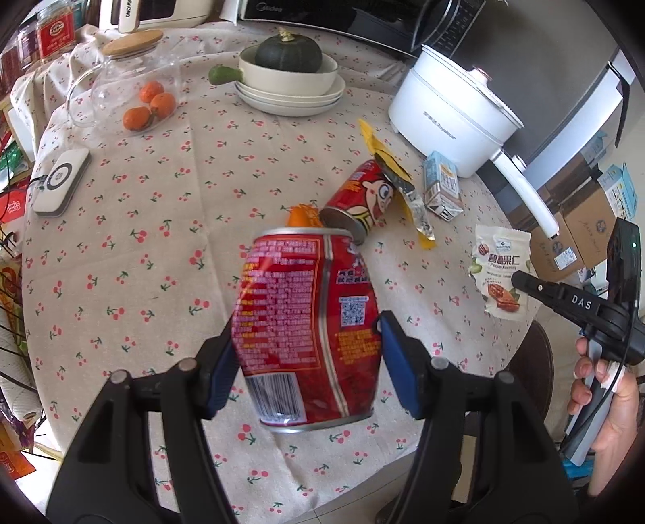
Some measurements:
Where in the image do you see a dented red can, and how far from the camera (in m)? Format: JSON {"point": [308, 327], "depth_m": 0.09}
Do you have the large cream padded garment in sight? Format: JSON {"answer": false}
Identify whichever of the spot at pixel (358, 339) and the green squash lies farther from the camera. Format: JSON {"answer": "green squash"}
